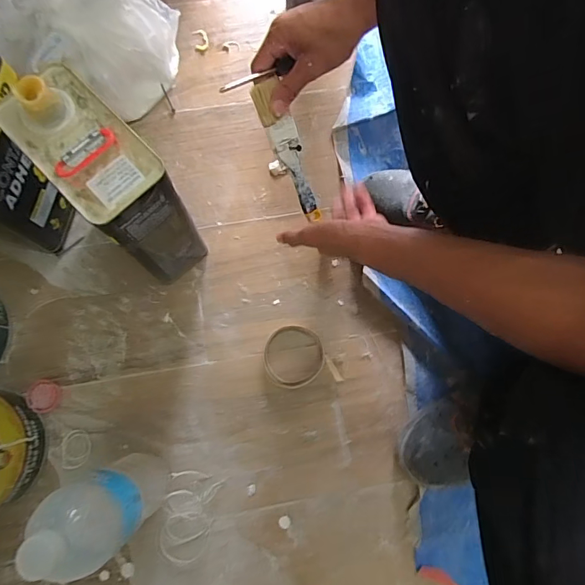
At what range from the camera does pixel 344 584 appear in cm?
54.4

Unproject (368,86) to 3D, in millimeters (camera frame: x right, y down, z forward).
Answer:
(122, -330, 680)

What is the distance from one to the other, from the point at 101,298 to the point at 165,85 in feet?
1.162

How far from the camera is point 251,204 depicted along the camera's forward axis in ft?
2.122

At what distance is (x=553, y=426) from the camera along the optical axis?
0.864ft

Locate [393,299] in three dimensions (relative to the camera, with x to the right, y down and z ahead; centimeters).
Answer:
(14.0, 1.0, 59.2)

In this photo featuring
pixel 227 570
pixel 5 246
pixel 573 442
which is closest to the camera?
pixel 573 442

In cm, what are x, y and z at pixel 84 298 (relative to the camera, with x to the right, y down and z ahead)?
(-30.2, 0.9, 61.6)

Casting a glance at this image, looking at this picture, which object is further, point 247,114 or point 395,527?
point 247,114

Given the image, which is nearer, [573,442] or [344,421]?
[573,442]

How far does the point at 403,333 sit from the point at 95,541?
435 mm

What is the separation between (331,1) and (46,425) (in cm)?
61.5

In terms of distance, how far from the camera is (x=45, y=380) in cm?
58.4

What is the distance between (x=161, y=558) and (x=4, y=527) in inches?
8.19

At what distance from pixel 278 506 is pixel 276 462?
0.057 metres

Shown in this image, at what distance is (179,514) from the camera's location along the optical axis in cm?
54.9

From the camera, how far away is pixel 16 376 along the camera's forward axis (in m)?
0.586

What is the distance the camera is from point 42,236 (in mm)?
590

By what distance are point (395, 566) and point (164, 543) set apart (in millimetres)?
299

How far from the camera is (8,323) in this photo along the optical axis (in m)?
0.599

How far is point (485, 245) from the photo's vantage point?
1.180 feet

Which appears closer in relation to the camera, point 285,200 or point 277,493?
point 277,493

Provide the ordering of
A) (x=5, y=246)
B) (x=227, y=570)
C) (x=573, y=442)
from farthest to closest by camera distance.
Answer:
(x=5, y=246)
(x=227, y=570)
(x=573, y=442)
